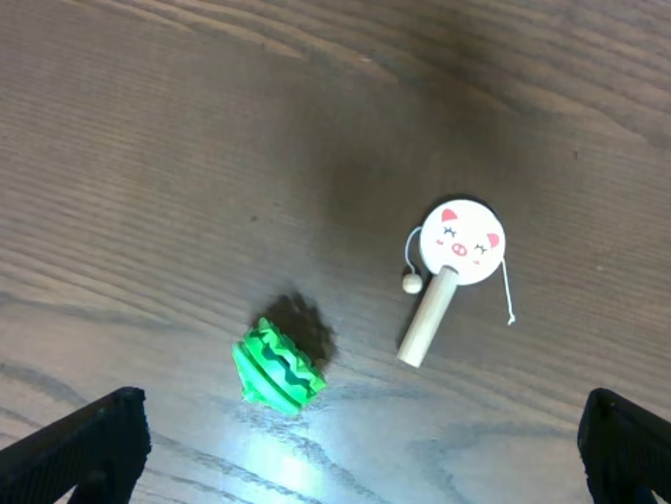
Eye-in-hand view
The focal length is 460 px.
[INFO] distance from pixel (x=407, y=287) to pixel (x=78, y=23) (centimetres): 27
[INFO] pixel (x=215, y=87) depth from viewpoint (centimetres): 29
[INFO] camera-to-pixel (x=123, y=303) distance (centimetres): 28
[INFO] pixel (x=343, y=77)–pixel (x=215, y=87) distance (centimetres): 8
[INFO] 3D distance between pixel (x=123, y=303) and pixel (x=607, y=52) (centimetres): 34
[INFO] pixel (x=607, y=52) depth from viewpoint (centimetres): 28
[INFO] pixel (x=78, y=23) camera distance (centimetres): 30
